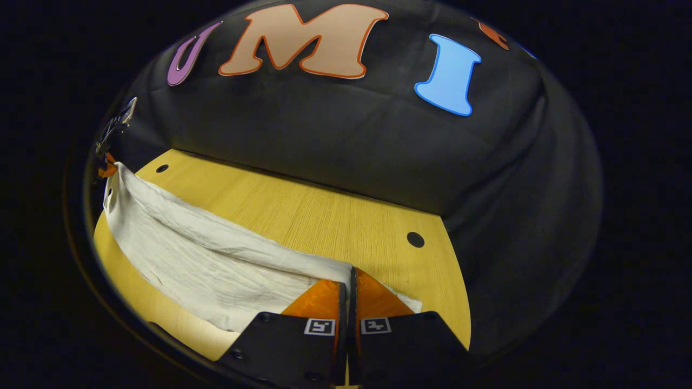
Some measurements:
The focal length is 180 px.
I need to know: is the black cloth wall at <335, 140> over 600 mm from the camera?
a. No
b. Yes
a
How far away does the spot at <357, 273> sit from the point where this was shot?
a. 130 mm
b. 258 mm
a
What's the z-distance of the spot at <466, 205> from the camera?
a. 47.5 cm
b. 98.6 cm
a
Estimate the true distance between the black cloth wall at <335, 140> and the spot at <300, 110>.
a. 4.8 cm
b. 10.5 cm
b
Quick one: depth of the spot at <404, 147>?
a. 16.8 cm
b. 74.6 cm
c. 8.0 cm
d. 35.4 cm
d
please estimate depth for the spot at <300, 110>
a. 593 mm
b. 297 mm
b
